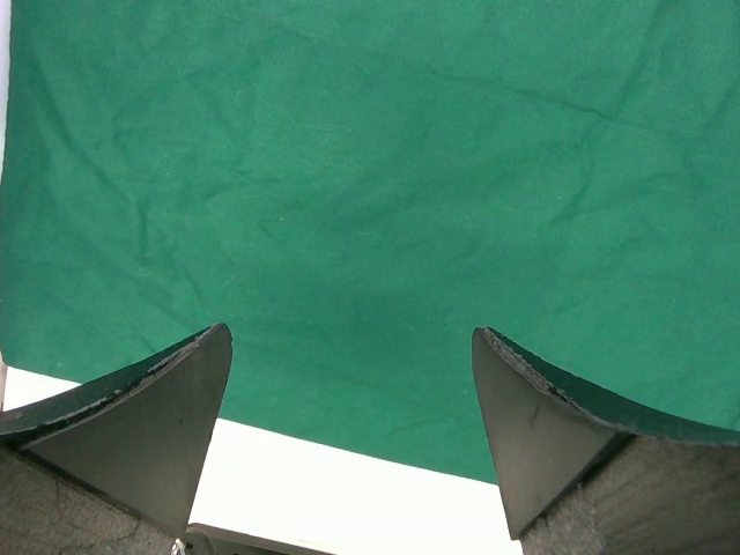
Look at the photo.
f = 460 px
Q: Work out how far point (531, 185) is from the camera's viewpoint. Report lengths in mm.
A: 322 millimetres.
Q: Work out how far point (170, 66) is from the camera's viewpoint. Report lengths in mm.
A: 309 millimetres.
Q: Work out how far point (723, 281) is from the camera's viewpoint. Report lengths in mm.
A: 334 millimetres.
